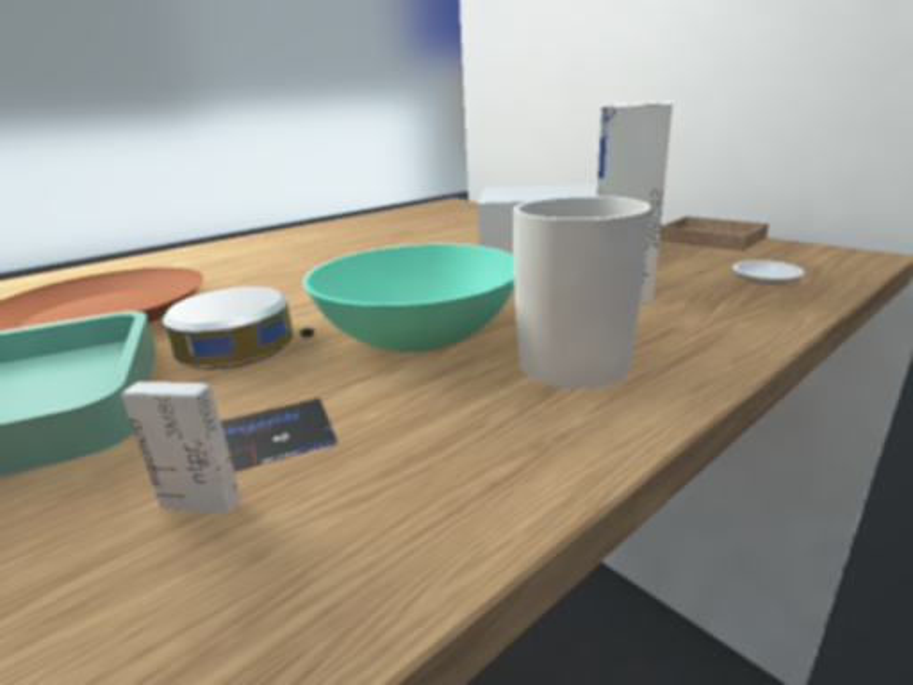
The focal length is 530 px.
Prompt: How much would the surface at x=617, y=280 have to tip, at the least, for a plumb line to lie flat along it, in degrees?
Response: 1°

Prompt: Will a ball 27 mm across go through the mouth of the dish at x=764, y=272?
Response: yes

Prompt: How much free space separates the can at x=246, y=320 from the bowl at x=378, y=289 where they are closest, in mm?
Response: 23 mm

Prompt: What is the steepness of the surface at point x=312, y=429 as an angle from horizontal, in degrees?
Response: 0°

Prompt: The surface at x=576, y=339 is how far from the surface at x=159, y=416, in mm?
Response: 210 mm

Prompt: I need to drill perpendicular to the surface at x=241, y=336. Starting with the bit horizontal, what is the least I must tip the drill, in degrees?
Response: 0°

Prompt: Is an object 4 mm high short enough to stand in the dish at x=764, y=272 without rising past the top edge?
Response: yes

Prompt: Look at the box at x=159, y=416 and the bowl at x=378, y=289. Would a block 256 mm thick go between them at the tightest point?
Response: no

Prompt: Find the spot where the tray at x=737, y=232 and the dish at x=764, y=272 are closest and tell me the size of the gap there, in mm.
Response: 73 mm

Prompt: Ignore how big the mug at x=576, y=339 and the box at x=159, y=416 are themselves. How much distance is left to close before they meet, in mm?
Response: 175 mm

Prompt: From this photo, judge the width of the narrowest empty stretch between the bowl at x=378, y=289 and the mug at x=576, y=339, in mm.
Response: 7 mm

